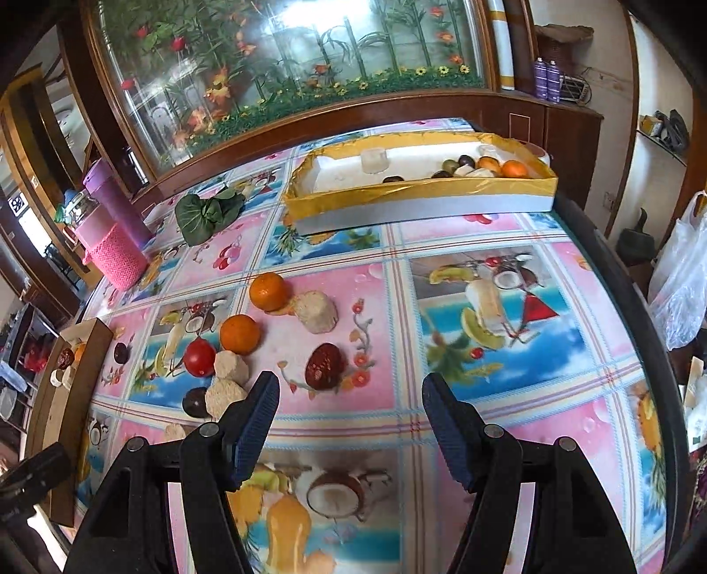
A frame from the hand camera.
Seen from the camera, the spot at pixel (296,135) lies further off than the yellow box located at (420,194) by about 80 centimeters.
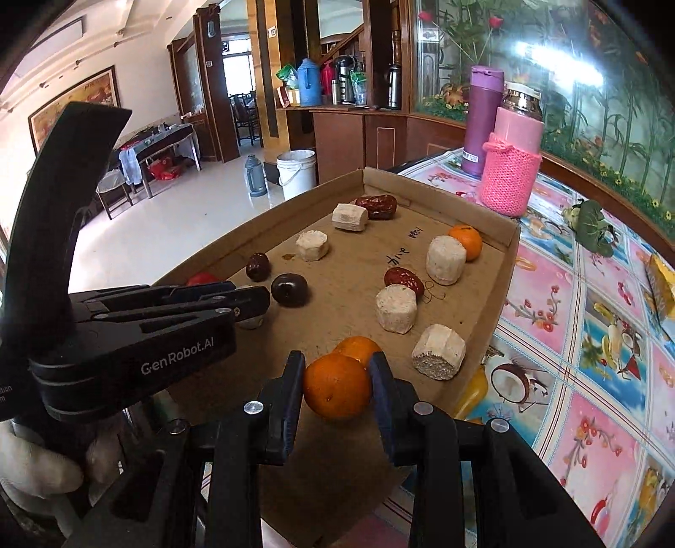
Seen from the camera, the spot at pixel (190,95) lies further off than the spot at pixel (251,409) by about 282 centimeters.
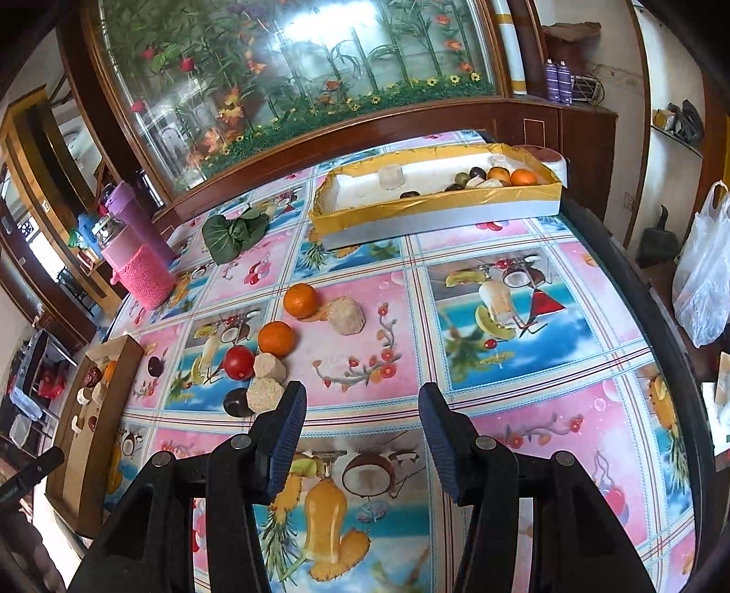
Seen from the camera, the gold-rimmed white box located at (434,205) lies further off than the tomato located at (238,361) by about 4 centimeters.
